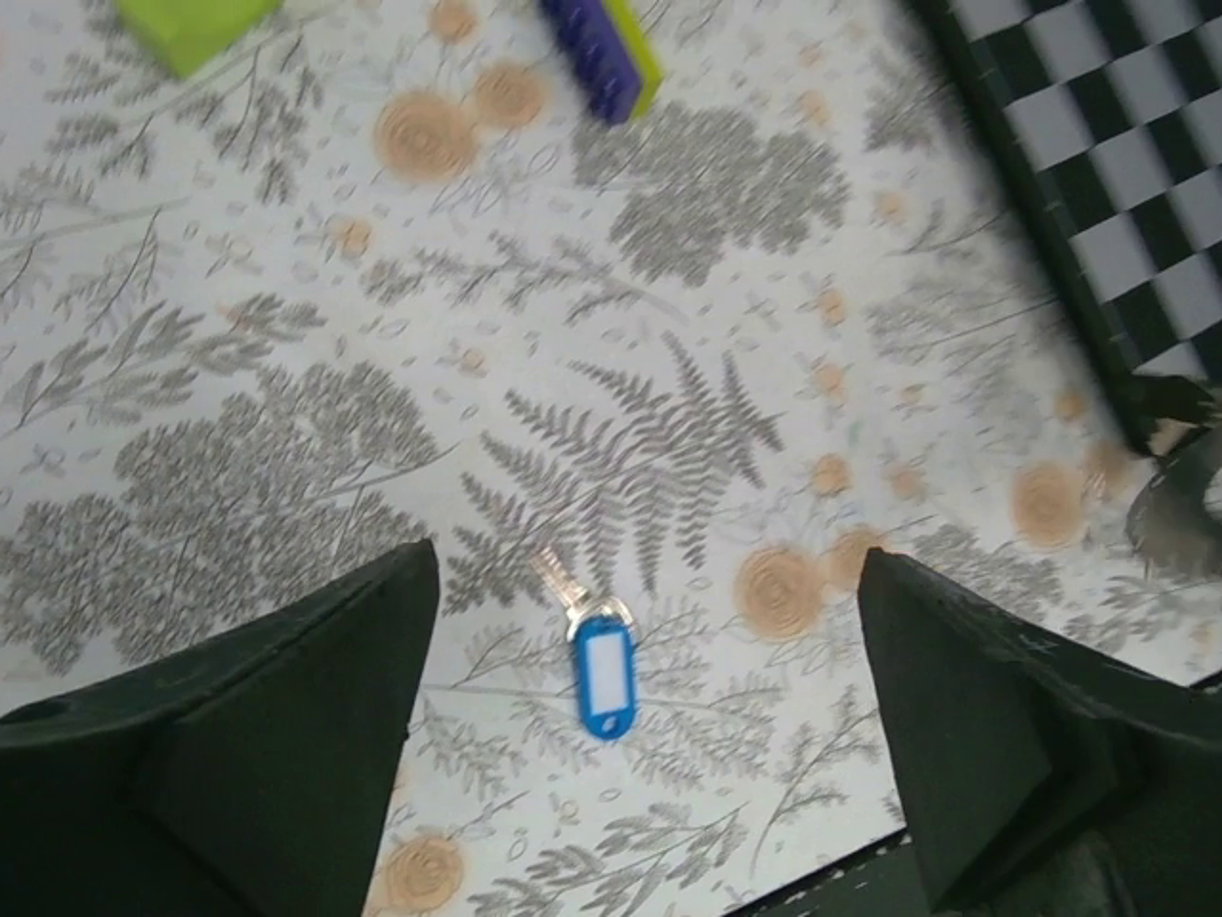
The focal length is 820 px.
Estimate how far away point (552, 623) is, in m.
0.322
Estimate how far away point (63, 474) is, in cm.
28.2
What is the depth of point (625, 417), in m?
0.342
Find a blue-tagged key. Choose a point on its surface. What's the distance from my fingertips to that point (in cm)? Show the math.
Where the fingertips would meet: at (646, 571), depth ≈ 14.9 cm
Blue-tagged key: at (602, 640), depth ≈ 31.8 cm
Ahead = object depth - fingertip depth = 31.8 - 14.9 = 16.9 cm
Right of the fingertips ≈ -2.0 cm
Down from the fingertips ≈ 4.8 cm
Total distance = √(ahead² + right² + down²) = √(16.9² + (-2.0)² + 4.8²) = 17.7 cm
